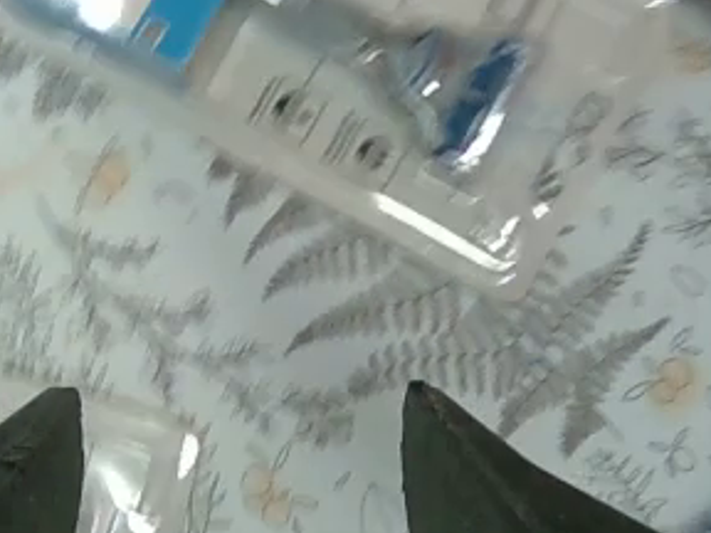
> In the actual world, the spot at pixel (6,238) is how far from the spot at pixel (707,336)? [cm] No need to be exact.
21 cm.
> How far is the spot at pixel (707,336) from where the picture was taken? [cm] No need to be exact.
29 cm.
> How far away does the spot at pixel (482,191) sit from the point where this was shot? [cm] No need to be exact.
29 cm.
> Report the depth value at the spot at pixel (6,238). [cm] No need to be exact.
30 cm.
